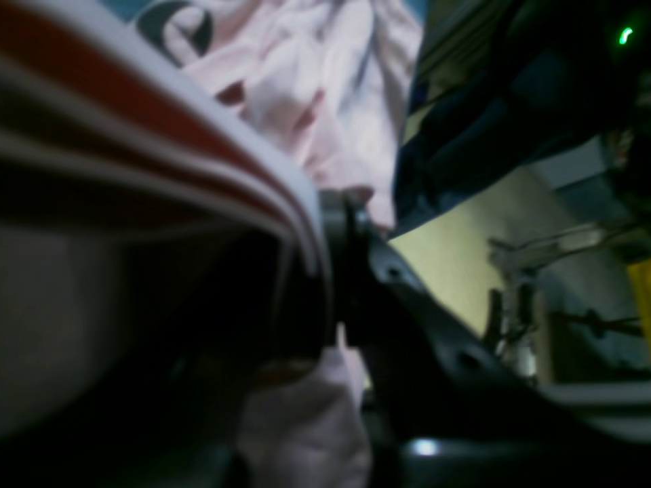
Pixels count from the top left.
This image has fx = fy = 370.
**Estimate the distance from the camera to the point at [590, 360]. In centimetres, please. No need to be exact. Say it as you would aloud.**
two hundred forty-one centimetres

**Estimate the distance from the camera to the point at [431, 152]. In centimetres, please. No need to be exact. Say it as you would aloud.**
one hundred centimetres

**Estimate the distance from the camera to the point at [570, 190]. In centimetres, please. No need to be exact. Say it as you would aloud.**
two hundred ninety-three centimetres

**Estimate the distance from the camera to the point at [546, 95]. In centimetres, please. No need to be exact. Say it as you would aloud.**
seventy-five centimetres

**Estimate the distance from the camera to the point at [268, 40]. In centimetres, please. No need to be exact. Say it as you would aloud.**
twenty-six centimetres

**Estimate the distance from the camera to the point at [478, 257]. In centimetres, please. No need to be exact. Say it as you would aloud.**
one hundred ninety-five centimetres

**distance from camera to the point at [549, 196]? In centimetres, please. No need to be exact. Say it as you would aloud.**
two hundred eighty-six centimetres

